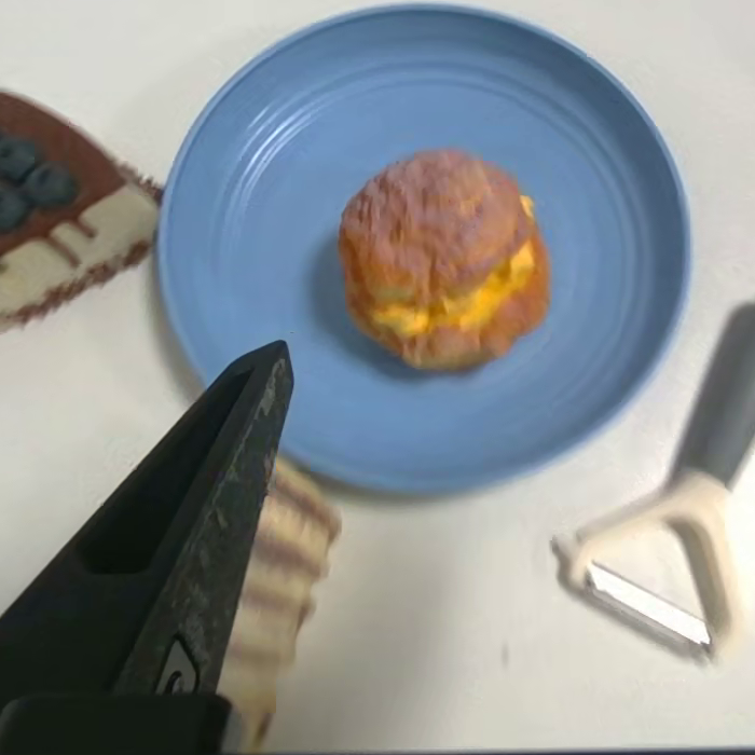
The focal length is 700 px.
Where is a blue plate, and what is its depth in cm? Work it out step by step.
Position in the image: (399, 81)
Opposite edges: (236, 75), (616, 413)
Size in pixels = √((616 − 236)² + (413 − 75)²) = 509 px
Real size ≈ 19.9 cm
Distance = focal length × real size / size in pixels = 700 × 19.9 / 509 = 27.4 cm
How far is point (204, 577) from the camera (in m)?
0.084
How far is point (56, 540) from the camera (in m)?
0.255
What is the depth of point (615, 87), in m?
0.280
